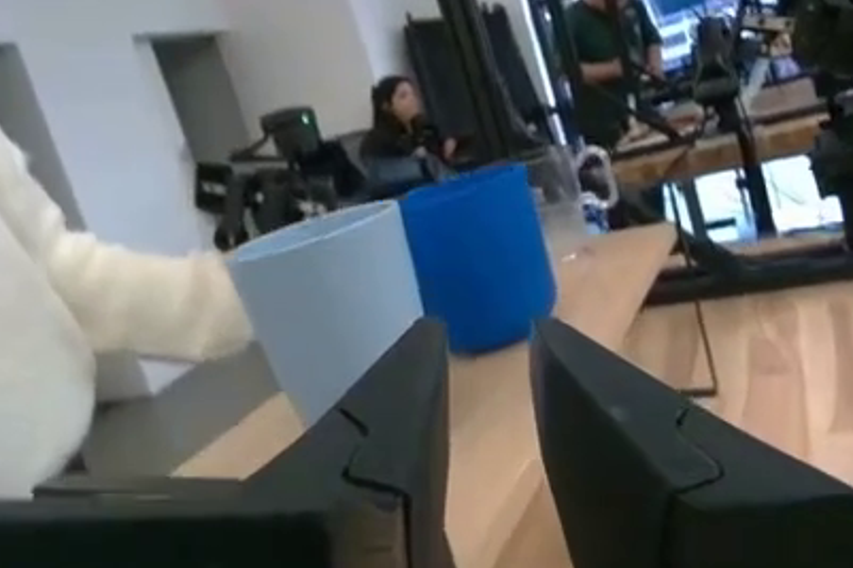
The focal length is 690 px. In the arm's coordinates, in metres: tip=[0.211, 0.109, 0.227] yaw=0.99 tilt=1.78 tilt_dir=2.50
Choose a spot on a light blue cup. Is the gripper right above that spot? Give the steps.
Light blue cup: at (328, 307)
Where the gripper would land: below the image
Gap right in the image ≈ -0.062 m
Gap up in the image ≈ 0.152 m
Image right, in the arm's axes = (cos(yaw), sin(yaw)) = (cos(0.99), sin(0.99)) = (0.549, 0.836)
Image up, in the arm's axes = (-sin(yaw), cos(yaw)) = (-0.836, 0.549)
Move = gap right × image right + gap up × image up = -0.062 × (0.549, 0.836) + 0.152 × (-0.836, 0.549) = (-0.161, 0.032) m
New position = tip + move = (0.211, 0.109) + (-0.161, 0.032) = (0.050, 0.141) m
Length of the move = √((-0.161)² + 0.032²) = 0.164 m
Lined up (within 0.02 m)? 0.164 ≥ 0.02, so no
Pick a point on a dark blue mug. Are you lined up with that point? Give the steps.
Dark blue mug: at (475, 252)
Where the gripper would land: below the image
Gap right in the image ≈ -0.002 m
Gap up in the image ≈ 0.250 m
Image right, in the arm's axes = (cos(yaw), sin(yaw)) = (cos(0.99), sin(0.99)) = (0.549, 0.836)
Image up, in the arm's axes = (-sin(yaw), cos(yaw)) = (-0.836, 0.549)
Move = gap right × image right + gap up × image up = -0.002 × (0.549, 0.836) + 0.250 × (-0.836, 0.549) = (-0.210, 0.136) m
New position = tip + move = (0.211, 0.109) + (-0.210, 0.136) = (0.001, 0.245) m
Length of the move = √((-0.210)² + 0.136²) = 0.250 m
Lined up (within 0.02 m)? 0.250 ≥ 0.02, so no
